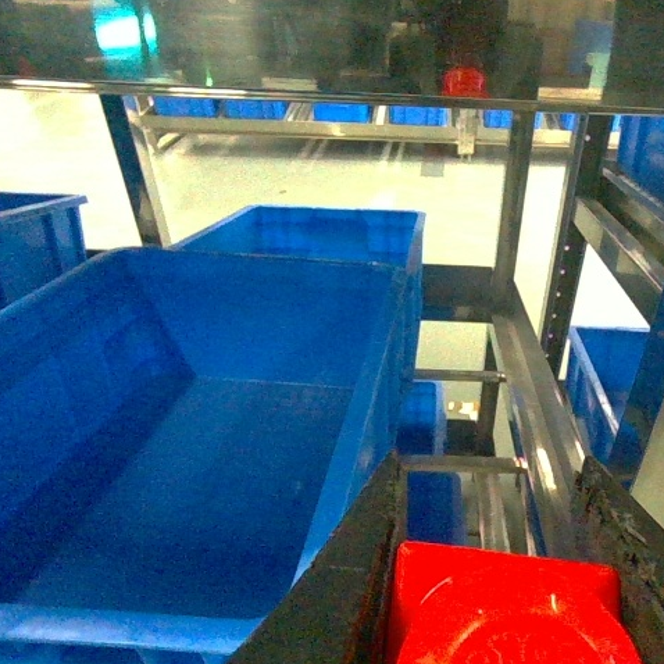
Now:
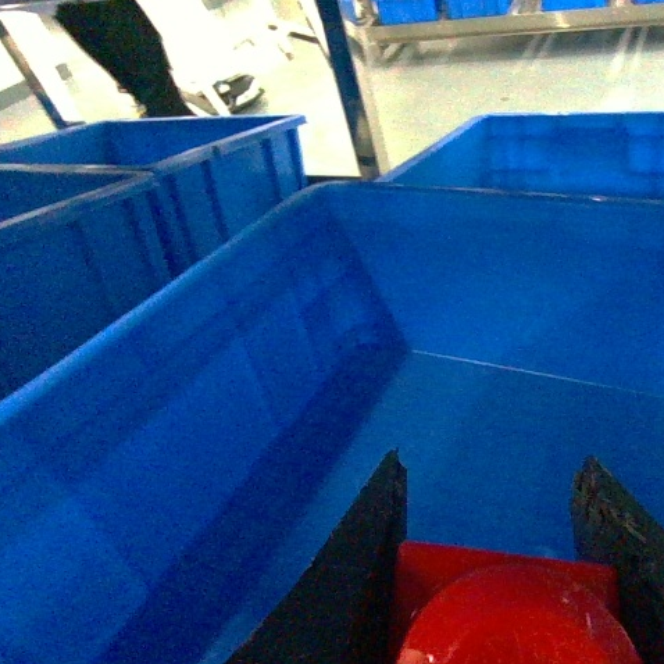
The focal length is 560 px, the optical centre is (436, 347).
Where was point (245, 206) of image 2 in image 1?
[23, 274]
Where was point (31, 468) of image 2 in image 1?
out of view
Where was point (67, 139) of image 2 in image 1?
out of view
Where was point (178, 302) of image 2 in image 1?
[6, 325]
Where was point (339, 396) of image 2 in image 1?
[133, 413]
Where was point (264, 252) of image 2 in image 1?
[72, 295]
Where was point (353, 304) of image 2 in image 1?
[144, 342]
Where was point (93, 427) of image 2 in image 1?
out of view
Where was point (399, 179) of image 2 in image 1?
[181, 250]
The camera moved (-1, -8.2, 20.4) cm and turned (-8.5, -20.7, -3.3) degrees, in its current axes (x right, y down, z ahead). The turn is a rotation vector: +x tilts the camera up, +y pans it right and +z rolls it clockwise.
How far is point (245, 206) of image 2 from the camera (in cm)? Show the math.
Match in image 1: (23, 274)
Lens distortion: small
With the camera's turn undone = (23, 274) rotated by (8.5, 20.7, 3.3) degrees = (277, 191)
Disparity in x = 277 - 245 = 32 px
Pixels from centre = 277 - 436 = -159 px
Depth = (focal length * move right - pixels from centre * move ahead) / disparity = (560 * (-1) - (-159) * 20.4) / 32 = (-560 - (-3243.6)) / 32 = 2683.6 / 32 = 83.9 cm
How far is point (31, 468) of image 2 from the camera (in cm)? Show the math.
Match in image 1: out of view, so can't triangulate
Depth by eye ~ 26.6 cm
